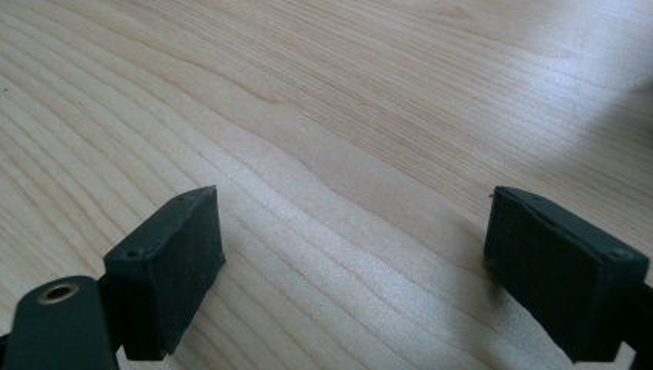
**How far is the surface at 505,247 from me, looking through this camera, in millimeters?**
Around 81 mm.

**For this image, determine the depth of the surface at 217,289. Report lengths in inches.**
It's 3.8 in away.

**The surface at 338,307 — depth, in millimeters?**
It's roughly 93 mm from the lens.

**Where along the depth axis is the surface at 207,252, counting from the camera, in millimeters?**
It's roughly 80 mm from the lens.

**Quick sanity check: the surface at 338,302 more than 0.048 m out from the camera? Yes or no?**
Yes

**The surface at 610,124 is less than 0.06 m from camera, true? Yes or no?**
No

